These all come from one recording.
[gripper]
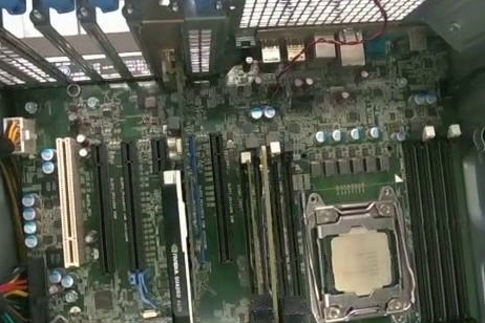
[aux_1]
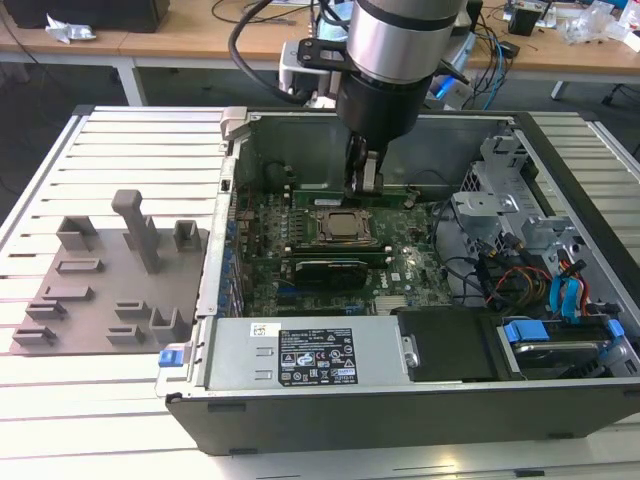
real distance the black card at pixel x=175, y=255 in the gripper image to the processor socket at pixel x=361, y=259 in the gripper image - 14.3 centimeters
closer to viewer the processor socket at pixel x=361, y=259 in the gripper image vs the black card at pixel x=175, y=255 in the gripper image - The black card
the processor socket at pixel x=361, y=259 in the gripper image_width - 7.3 centimeters
